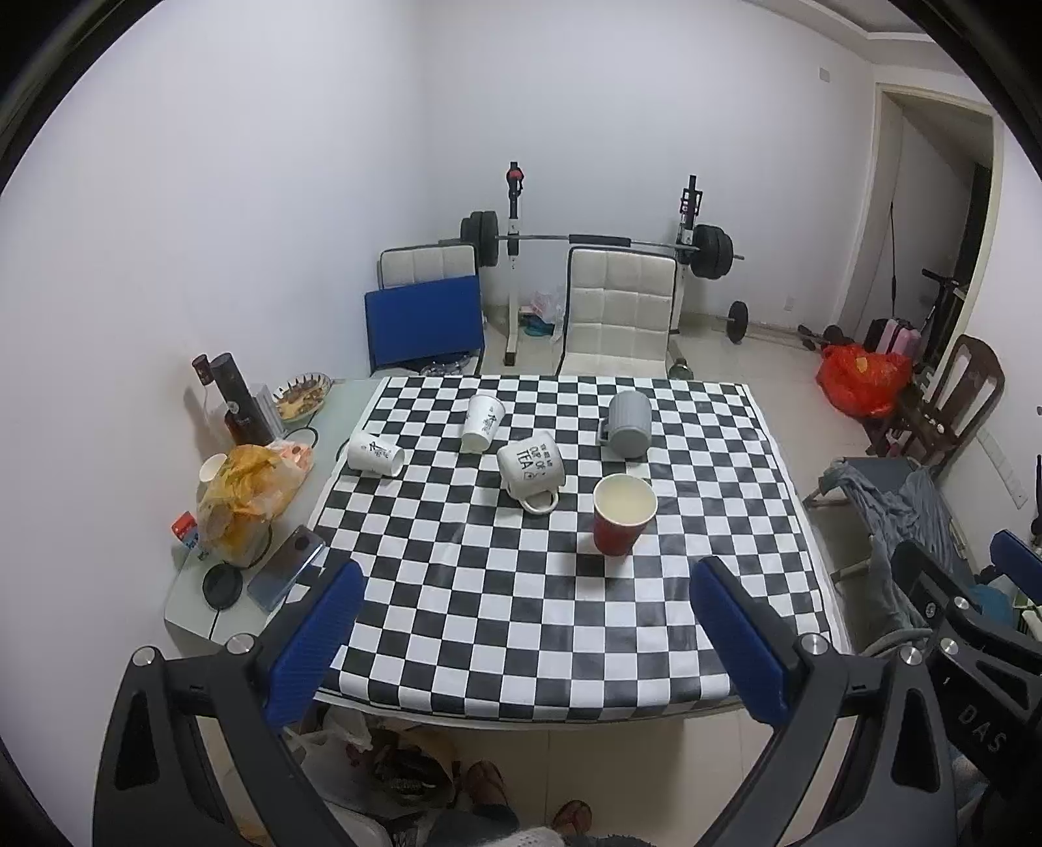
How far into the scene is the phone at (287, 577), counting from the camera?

53.9 cm

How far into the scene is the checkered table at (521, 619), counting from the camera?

51.2 cm

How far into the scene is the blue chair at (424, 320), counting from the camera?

146.1 cm

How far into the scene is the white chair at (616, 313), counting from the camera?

143.1 cm

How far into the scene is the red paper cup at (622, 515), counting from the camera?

51.8 cm

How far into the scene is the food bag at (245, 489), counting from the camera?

47.9 cm

